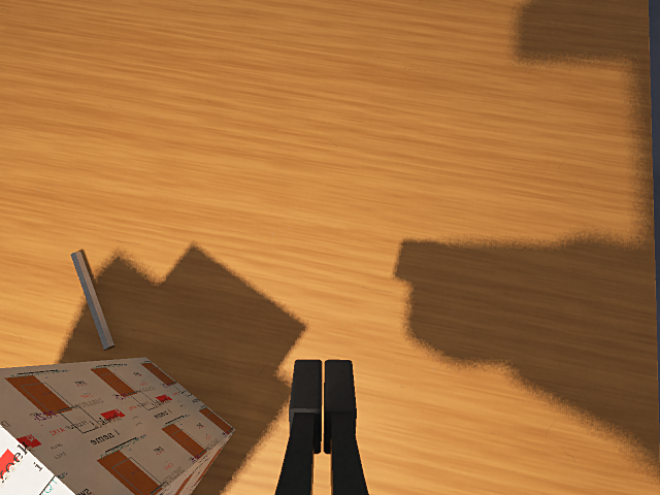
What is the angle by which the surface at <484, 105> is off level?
0 deg.
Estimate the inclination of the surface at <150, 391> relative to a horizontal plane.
90 deg.
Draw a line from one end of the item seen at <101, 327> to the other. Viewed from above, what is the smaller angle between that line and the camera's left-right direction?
62 deg.
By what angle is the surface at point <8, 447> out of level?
0 deg.
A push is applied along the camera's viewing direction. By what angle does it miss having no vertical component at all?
75 deg.
